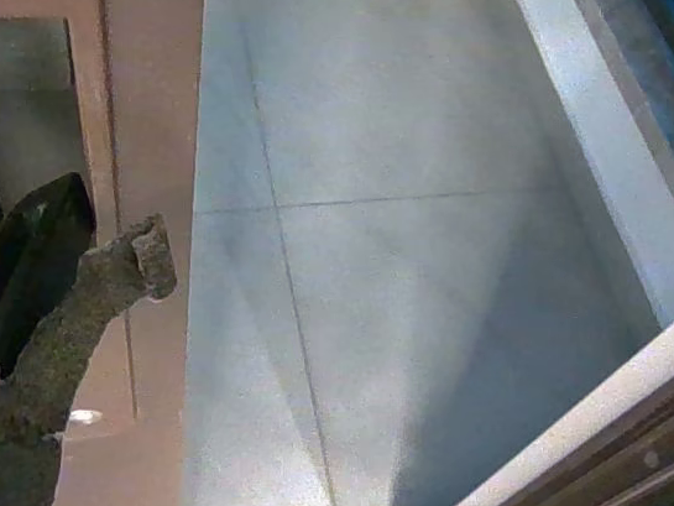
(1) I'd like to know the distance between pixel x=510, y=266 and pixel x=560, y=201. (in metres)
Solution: 0.180 m
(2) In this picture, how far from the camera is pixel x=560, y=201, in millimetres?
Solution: 1472 mm
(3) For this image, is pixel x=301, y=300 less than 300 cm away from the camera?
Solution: yes
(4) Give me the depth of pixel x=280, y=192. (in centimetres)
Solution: 137.0 cm
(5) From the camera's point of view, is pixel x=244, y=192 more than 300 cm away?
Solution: no
